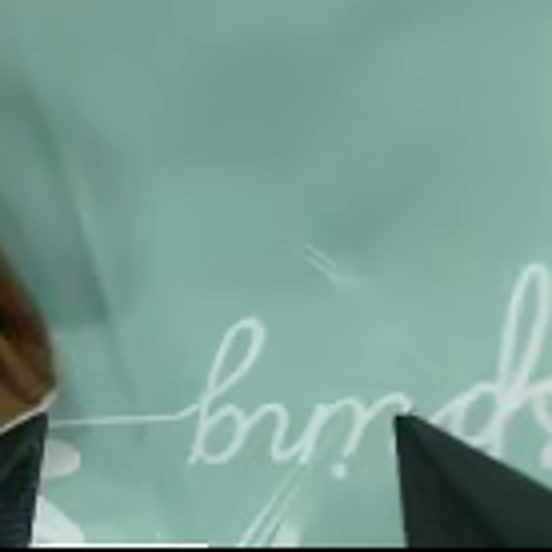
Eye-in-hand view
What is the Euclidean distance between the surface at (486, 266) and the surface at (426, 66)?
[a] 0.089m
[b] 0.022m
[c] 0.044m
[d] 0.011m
c
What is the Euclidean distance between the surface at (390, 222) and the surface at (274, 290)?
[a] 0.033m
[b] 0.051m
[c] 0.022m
a
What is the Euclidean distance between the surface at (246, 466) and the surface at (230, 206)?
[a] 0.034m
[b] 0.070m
b
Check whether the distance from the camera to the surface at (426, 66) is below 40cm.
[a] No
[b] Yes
b
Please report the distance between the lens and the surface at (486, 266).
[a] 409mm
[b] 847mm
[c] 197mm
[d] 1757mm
c
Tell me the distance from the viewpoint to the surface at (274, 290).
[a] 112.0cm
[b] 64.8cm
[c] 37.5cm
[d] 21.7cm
d
